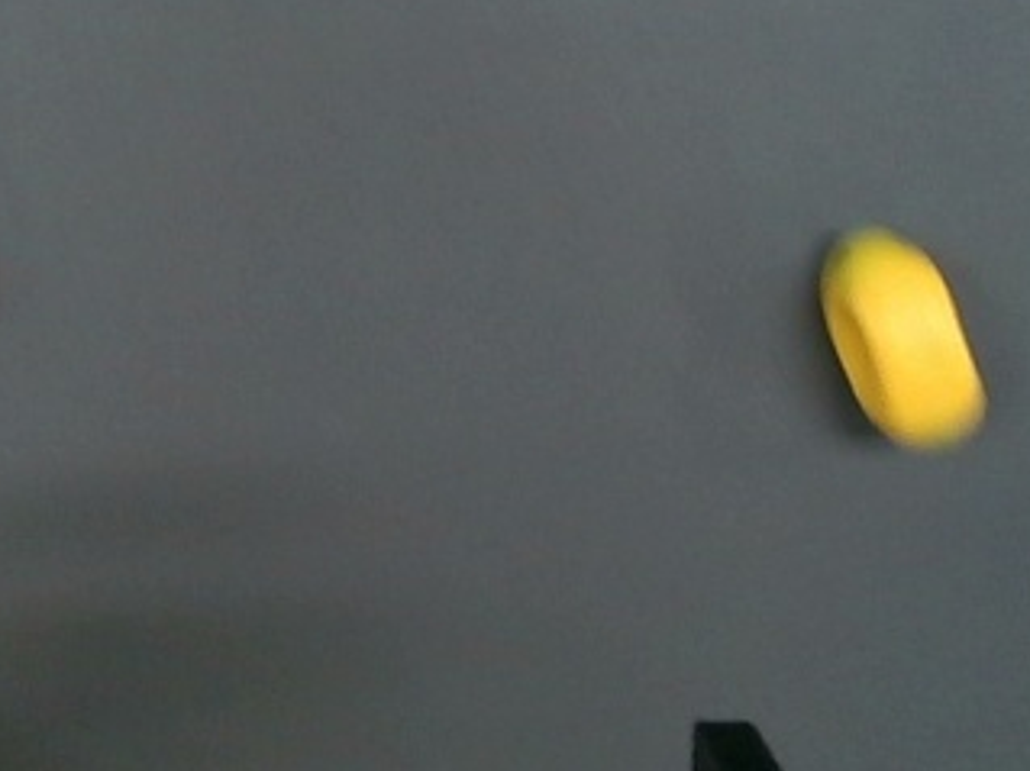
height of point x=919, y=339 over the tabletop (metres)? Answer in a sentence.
Its height is 0.056 m.
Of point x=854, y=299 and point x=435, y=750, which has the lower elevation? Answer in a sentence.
It's point x=435, y=750.
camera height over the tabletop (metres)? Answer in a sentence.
The camera is at 0.522 m.
